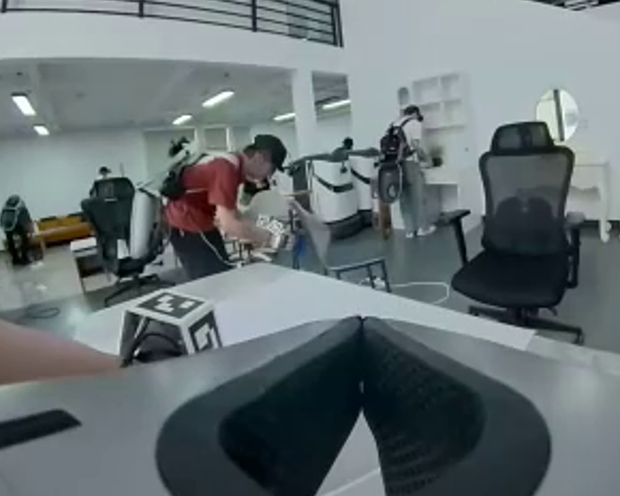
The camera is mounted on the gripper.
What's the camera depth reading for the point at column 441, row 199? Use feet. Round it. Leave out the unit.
12
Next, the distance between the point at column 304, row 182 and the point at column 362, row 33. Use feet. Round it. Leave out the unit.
7
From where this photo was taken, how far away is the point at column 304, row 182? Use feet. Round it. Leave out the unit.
12
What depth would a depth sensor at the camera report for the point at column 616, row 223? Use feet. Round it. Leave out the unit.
8
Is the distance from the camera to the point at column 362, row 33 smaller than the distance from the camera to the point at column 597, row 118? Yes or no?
no
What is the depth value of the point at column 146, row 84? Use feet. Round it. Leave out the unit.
13
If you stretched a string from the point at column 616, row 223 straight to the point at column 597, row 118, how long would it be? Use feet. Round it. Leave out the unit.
4
